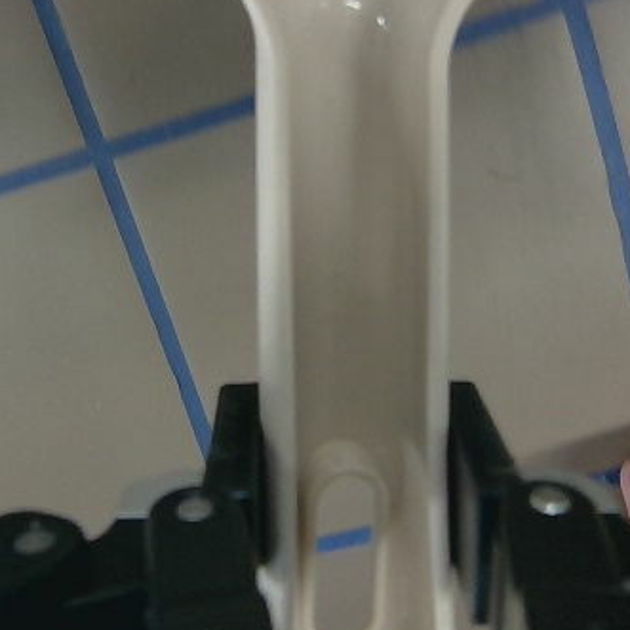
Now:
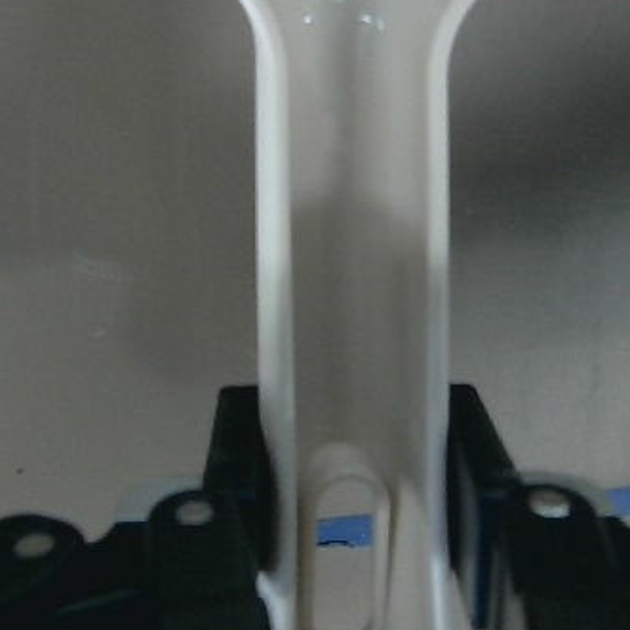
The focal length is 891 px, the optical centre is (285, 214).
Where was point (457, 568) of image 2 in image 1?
on the gripper
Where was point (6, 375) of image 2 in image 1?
[114, 30]
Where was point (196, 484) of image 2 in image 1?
on the gripper
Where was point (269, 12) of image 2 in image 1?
moved
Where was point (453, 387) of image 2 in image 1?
on the gripper
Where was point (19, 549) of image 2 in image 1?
on the gripper
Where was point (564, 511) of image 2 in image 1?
on the gripper
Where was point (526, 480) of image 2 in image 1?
on the gripper
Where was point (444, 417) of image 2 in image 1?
on the gripper
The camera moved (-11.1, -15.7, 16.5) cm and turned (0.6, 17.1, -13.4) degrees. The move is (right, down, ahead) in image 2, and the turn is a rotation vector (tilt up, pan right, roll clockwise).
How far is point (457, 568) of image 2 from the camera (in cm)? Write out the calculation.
Match in image 1: it moves with the camera, so can't triangulate
Depth ≈ 13.3 cm
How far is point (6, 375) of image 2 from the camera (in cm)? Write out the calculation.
Match in image 1: (114, 30)
Lens distortion: small
Corrected for the turn = (114, 30) rotated by (-0.6, -17.1, 13.4) degrees = (-130, -50)
Parallax in y = -50 − 375 = -425 px
Pixels from centre = -50 − 214 = -264 px
Depth = (focal length × move down − pixels from centre × move ahead) / parallax = (891 × (-15.7) − (-264) × 16.5) / (-425) = (-13988.7 − (-4356)) / (-425) = -9632.7 / (-425) = 22.7 cm
